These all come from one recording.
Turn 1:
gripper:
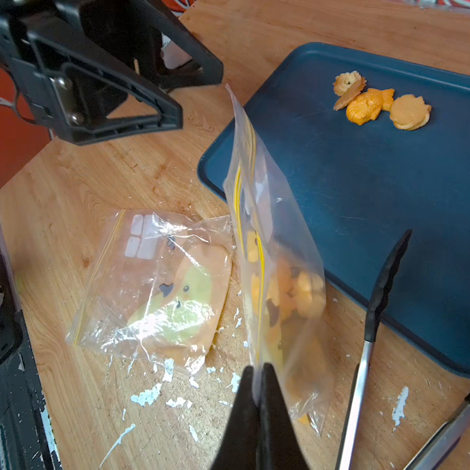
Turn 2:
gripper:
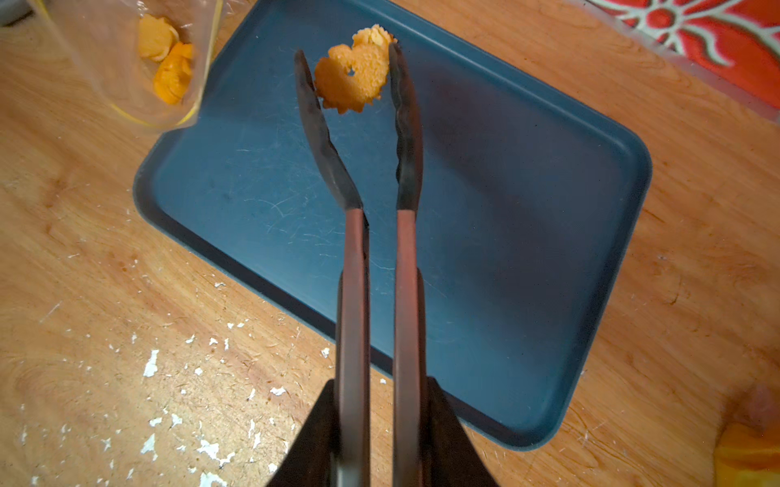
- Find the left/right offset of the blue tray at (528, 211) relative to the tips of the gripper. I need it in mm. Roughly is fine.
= right 127
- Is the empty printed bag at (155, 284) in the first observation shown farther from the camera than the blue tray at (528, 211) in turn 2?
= yes
